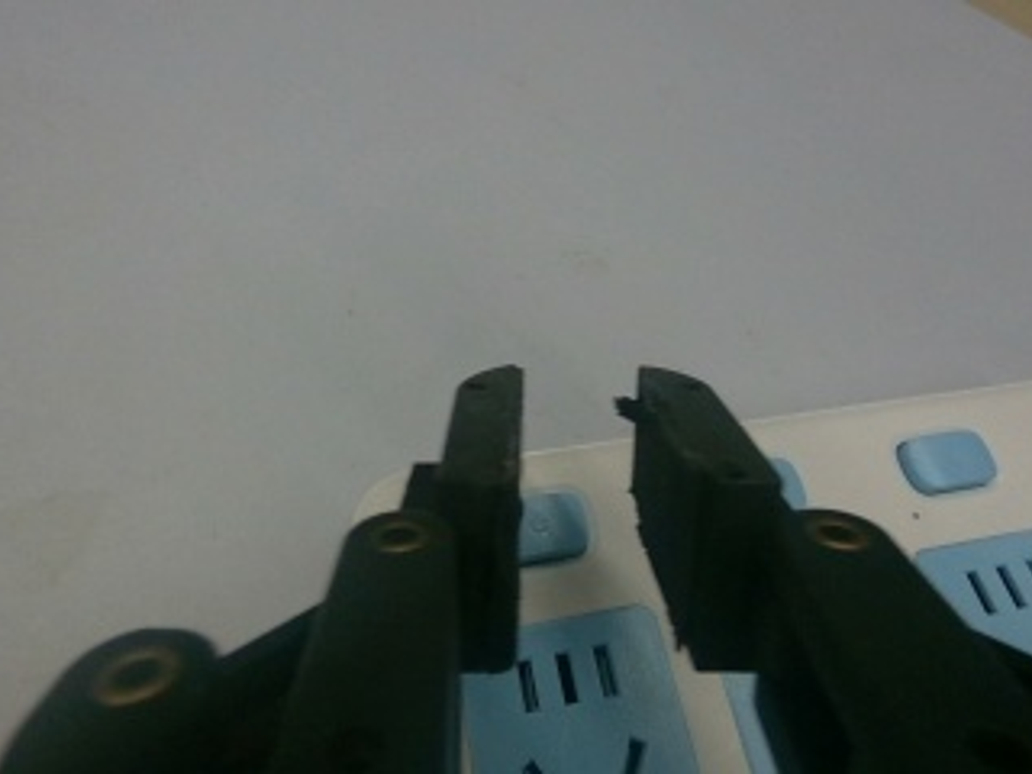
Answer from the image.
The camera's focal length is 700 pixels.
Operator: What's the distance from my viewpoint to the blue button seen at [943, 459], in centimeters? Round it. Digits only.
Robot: 14
